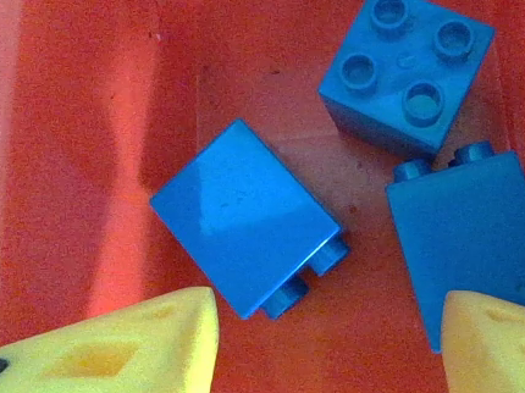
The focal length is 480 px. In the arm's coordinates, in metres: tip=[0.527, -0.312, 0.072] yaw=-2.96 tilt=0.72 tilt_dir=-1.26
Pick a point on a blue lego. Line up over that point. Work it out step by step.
Blue lego: at (248, 222)
Spot straight below the gripper: (347, 297)
Error right in the image ≈ -0.021 m
Error up in the image ≈ 0.018 m
Image right, in the arm's axes = (cos(yaw), sin(yaw)) = (cos(-2.96), sin(-2.96)) = (-0.984, -0.181)
Image up, in the arm's axes = (-sin(yaw), cos(yaw)) = (0.181, -0.984)
Move = error right * image right + error up * image up = -0.021 * (-0.984, -0.181) + 0.018 * (0.181, -0.984) = (0.024, -0.014) m
Goal = tip + move = (0.527, -0.312) + (0.024, -0.014) = (0.551, -0.326) m
Length of the move = sqrt(0.024^2 + (-0.014)^2) = 0.028 m
Lined up to begin with (within 0.02 m)? 0.028 >= 0.02, so no
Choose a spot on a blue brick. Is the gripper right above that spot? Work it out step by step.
Blue brick: at (468, 220)
Spot straight below the gripper: (347, 297)
Error right in the image ≈ 0.030 m
Error up in the image ≈ 0.019 m
Image right, in the arm's axes = (cos(yaw), sin(yaw)) = (cos(-2.96), sin(-2.96)) = (-0.984, -0.181)
Image up, in the arm's axes = (-sin(yaw), cos(yaw)) = (0.181, -0.984)
Move = error right * image right + error up * image up = 0.030 * (-0.984, -0.181) + 0.019 * (0.181, -0.984) = (-0.026, -0.024) m
Goal = tip + move = (0.527, -0.312) + (-0.026, -0.024) = (0.501, -0.336) m
Length of the move = sqrt((-0.026)^2 + (-0.024)^2) = 0.035 m
Lined up (within 0.02 m)? 0.035 >= 0.02, so no
